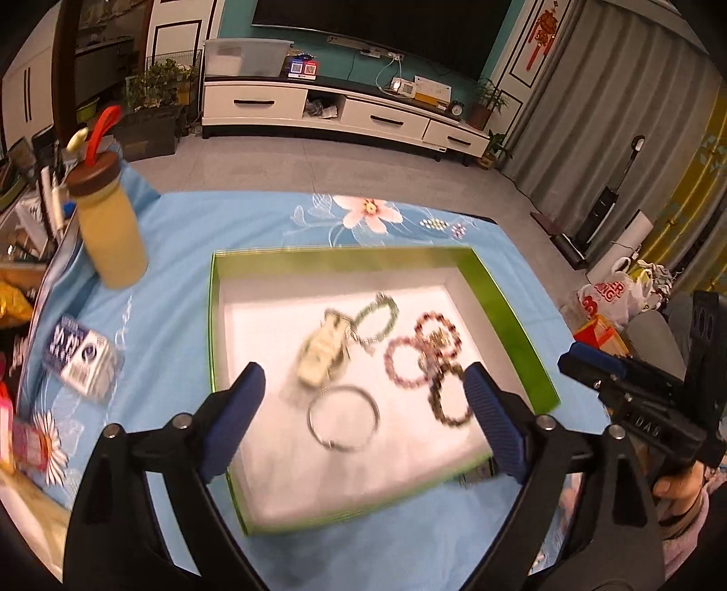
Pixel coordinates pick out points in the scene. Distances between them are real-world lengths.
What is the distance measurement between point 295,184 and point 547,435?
1322mm

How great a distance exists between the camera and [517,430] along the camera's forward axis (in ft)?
0.217

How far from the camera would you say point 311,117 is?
4.744ft

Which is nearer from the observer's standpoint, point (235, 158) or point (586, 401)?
point (586, 401)

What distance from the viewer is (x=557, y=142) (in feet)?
5.606

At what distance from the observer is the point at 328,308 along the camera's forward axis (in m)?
0.286

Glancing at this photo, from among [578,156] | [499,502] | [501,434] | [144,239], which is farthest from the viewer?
[578,156]

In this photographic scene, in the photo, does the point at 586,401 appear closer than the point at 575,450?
No

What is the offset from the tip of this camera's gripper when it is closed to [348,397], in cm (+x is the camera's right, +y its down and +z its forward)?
(-1.3, 6.1, 10.2)

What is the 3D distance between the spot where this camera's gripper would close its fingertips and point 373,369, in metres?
0.134

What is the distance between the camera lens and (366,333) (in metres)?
0.281

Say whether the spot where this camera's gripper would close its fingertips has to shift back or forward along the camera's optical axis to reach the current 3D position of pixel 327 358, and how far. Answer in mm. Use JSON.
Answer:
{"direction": "forward", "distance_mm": 63}

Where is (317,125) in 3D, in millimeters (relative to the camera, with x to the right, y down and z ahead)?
(-275, -984, 1467)

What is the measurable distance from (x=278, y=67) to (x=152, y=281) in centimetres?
151.6

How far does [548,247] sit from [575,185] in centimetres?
69.5

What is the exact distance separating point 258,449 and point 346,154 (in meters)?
1.656

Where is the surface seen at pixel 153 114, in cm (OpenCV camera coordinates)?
(-115.1, -95.5, 97.5)

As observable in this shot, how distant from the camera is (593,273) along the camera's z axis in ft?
4.836

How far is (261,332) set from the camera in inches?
9.75

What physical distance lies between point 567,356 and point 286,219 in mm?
351

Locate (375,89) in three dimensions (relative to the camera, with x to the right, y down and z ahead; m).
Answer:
(0.084, -1.320, 1.512)

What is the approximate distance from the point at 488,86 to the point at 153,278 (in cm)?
250.1

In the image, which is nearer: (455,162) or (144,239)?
(144,239)

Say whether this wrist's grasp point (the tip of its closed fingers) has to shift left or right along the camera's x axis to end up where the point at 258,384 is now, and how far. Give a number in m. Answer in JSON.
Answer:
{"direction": "left", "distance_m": 0.042}

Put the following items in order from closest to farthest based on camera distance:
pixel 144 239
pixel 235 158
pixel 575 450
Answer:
pixel 575 450 < pixel 144 239 < pixel 235 158

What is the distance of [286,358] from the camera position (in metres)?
0.240

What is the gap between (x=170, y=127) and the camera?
3.351ft
